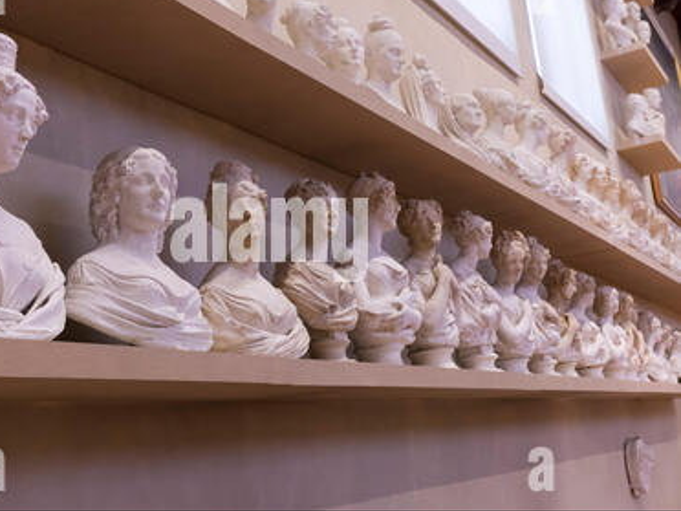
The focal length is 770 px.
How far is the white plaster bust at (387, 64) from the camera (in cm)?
199.6
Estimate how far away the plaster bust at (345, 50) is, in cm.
180.0
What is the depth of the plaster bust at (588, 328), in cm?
288.1
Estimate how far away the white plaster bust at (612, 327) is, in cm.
308.6
